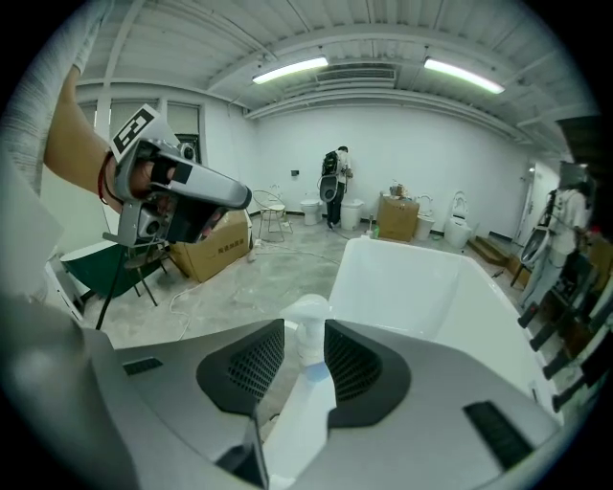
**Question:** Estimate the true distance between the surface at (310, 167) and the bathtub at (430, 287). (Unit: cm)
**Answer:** Just about 348.5 centimetres.

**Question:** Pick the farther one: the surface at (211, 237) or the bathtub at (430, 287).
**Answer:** I'd go with the surface at (211, 237).

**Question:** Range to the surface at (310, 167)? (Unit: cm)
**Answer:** The depth is 330.6 centimetres.

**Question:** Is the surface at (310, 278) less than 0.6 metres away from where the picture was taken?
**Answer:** no

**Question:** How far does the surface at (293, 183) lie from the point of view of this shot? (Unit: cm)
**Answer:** Looks like 365.1 centimetres.

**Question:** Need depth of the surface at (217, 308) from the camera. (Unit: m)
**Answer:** Depth: 1.083 metres.

